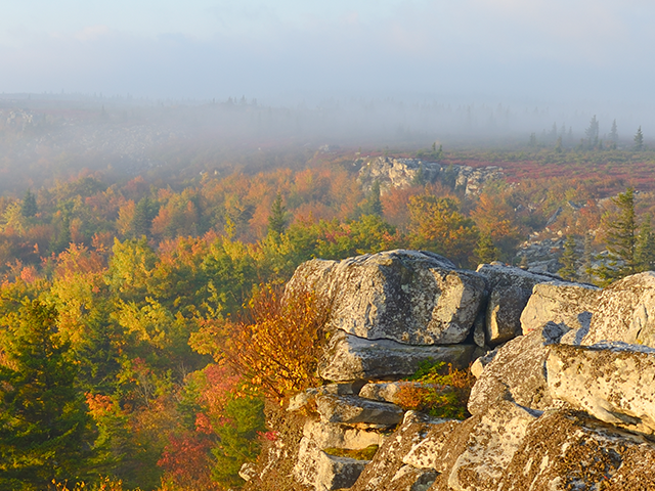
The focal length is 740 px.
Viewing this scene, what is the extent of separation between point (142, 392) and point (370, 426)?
32.5 m

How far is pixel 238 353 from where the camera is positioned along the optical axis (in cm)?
2490

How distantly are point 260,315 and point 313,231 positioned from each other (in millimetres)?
39412

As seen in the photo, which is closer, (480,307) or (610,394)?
(610,394)

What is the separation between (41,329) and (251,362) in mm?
7131

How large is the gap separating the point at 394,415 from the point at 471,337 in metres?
4.60

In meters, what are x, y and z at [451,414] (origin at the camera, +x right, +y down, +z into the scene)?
(2.44, 3.62, 16.86)

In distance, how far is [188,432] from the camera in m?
37.5

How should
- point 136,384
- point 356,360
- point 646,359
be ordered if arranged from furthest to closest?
point 136,384 → point 356,360 → point 646,359

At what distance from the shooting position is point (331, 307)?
21846mm

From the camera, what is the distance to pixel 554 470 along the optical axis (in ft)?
33.6

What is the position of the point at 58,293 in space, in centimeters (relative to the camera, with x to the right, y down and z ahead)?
(-2156, 385, 5597)

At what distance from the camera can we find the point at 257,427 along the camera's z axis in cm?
2817

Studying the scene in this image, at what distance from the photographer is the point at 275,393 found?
71.4 ft

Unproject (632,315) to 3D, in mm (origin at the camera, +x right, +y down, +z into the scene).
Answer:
(6127, 1485, 17585)

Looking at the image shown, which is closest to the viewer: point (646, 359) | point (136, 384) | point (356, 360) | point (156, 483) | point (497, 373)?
point (646, 359)

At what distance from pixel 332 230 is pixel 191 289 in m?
18.0

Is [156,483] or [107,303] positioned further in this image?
[107,303]

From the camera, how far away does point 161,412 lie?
40349 mm

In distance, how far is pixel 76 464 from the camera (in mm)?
23596

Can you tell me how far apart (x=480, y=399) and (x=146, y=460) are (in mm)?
25791

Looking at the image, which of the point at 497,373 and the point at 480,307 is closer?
the point at 497,373

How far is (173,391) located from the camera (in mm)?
46045
